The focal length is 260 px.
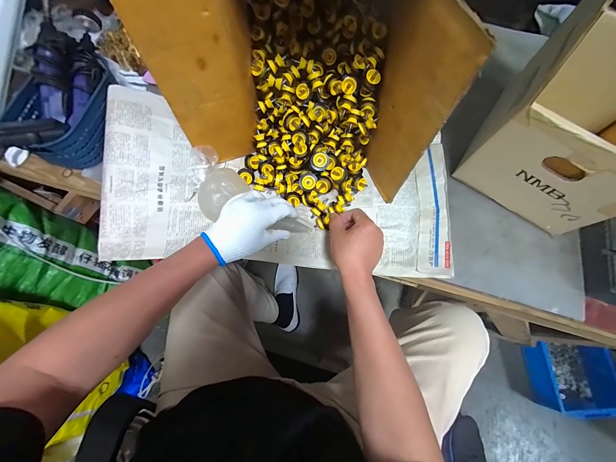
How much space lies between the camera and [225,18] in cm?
32.2

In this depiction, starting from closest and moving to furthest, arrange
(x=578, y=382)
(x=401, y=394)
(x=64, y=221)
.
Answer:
(x=401, y=394), (x=64, y=221), (x=578, y=382)

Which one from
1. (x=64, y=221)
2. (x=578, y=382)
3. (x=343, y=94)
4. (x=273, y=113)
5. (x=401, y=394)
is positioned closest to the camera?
(x=401, y=394)

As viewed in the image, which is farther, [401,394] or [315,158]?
[315,158]

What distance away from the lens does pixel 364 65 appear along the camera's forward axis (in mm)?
436

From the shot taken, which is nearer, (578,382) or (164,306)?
(164,306)

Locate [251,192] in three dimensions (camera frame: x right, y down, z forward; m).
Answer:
(-0.100, -0.069, 0.465)

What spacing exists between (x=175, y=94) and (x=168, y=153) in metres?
0.172

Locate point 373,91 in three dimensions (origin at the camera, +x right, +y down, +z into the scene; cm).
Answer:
(11.4, -24.3, 45.2)

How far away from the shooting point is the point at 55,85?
1.648 feet

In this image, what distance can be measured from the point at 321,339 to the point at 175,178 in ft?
2.659

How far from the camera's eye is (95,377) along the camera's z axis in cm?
29.8

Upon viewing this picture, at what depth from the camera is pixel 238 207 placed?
1.381ft

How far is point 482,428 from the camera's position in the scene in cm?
95.8

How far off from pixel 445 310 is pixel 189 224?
1.627 ft

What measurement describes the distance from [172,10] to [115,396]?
0.571m

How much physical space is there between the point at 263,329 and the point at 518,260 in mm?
840

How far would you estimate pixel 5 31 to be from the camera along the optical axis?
465 mm

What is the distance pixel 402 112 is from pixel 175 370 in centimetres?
59.6

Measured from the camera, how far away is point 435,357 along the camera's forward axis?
0.425m

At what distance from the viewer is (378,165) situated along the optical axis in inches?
20.03

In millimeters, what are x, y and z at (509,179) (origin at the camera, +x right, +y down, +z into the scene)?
(366, -93, 471)

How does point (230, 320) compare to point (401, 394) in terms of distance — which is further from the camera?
point (230, 320)
